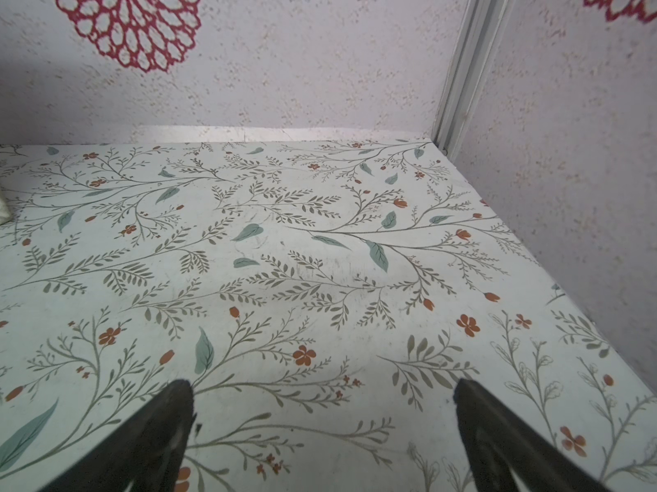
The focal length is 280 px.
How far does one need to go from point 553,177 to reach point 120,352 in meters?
0.439

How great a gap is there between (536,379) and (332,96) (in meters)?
0.426

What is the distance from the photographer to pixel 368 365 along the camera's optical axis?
0.628 ft

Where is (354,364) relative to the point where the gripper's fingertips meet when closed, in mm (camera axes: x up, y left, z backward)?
(-27, -19, -95)

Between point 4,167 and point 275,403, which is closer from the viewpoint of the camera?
point 275,403

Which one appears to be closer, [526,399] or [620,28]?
[526,399]

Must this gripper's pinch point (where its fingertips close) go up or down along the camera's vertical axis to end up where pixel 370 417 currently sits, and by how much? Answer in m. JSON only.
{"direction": "down", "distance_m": 0.049}

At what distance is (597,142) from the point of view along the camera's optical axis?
267mm

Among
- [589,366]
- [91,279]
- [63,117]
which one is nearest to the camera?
[589,366]

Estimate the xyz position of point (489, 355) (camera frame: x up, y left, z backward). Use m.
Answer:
(-0.074, -0.116, -0.202)

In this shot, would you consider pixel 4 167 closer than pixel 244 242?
No

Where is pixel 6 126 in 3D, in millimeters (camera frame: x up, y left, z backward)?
(165, 478, -398)

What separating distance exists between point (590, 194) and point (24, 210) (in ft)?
1.902

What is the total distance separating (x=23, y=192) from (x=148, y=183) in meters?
0.130

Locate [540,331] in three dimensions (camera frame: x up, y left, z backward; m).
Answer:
(-0.062, -0.165, -0.217)

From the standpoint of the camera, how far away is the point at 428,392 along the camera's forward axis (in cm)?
18.2

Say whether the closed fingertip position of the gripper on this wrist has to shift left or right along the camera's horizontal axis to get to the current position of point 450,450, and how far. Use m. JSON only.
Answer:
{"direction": "right", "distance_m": 0.071}

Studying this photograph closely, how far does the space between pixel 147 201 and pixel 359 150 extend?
0.290m

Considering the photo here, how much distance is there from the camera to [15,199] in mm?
295

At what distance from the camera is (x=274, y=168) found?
36.9 cm

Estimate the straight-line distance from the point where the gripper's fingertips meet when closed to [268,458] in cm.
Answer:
8.9

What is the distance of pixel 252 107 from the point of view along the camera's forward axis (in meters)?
0.439

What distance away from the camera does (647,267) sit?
23.7 centimetres

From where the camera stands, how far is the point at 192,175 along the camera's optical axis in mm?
347

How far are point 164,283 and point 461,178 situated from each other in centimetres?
36.7

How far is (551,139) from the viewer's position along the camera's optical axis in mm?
313

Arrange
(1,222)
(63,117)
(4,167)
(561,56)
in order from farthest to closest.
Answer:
(63,117)
(4,167)
(561,56)
(1,222)
